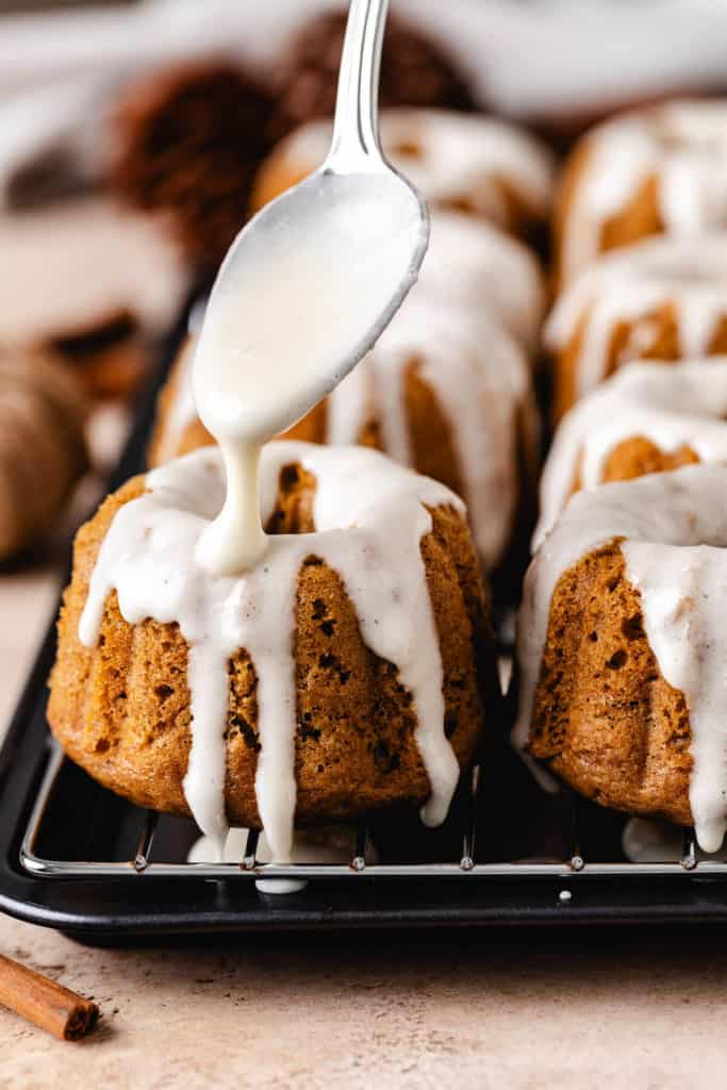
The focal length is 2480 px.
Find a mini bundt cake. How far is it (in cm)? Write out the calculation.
Location: (277, 645)
Endpoints: (51, 678), (486, 620)
Apparent size = √((486 − 51)² + (678 − 620)²) = 439 px
Actual size ≈ 9.5 cm
Distance = focal length × actual size ÷ apparent size = 2480 × 9.5 ÷ 439 = 53.7 cm
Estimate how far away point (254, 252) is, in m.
0.557
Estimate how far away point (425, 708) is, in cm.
53.7
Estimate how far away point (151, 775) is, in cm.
53.6
